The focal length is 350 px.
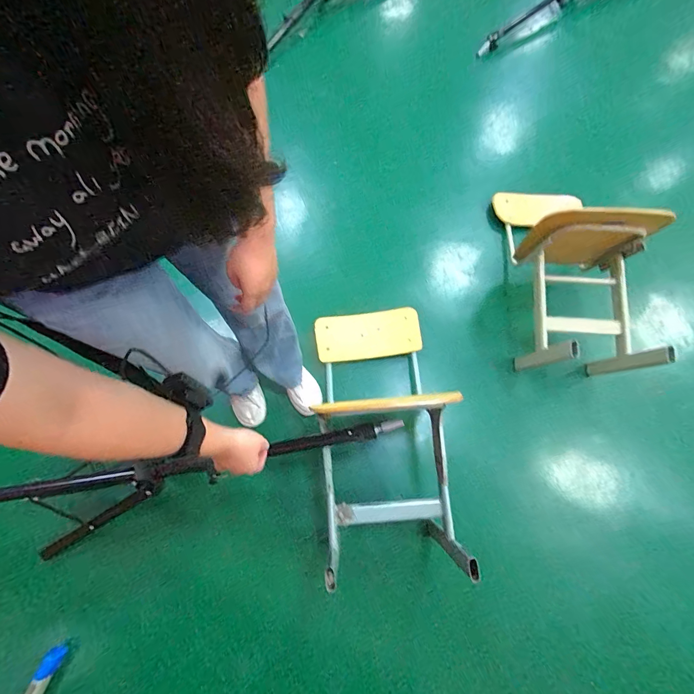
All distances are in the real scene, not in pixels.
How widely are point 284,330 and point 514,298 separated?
97.4cm

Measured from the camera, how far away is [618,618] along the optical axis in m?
1.02

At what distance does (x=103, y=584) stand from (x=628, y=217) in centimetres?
205.4

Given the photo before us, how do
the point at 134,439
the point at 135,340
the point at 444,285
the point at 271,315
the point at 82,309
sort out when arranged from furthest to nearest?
the point at 444,285 → the point at 271,315 → the point at 135,340 → the point at 82,309 → the point at 134,439

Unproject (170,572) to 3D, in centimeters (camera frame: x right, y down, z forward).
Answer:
(-58.9, 75.1, 115.8)

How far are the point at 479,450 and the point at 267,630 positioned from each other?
0.95 meters

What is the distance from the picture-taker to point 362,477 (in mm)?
1157

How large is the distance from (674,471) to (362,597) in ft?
4.05

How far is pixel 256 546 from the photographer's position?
1.21m

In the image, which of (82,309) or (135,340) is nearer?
(82,309)

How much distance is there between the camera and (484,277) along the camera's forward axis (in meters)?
1.47

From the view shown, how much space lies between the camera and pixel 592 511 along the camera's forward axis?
1.11 meters

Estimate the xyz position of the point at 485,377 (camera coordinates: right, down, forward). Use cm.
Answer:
(57.4, 12.6, 143.6)

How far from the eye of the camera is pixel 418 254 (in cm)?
144.1

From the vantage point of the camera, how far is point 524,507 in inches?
47.26

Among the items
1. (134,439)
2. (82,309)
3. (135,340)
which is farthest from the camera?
(135,340)

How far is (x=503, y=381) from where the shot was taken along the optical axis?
4.632ft

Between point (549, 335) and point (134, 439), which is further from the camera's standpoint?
point (549, 335)

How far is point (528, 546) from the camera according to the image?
1.15 meters

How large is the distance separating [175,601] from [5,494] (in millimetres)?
592

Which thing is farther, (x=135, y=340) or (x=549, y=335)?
(x=549, y=335)

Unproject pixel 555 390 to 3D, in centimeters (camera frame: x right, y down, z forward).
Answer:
(84.6, 17.6, 140.9)

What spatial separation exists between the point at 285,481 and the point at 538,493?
895 millimetres
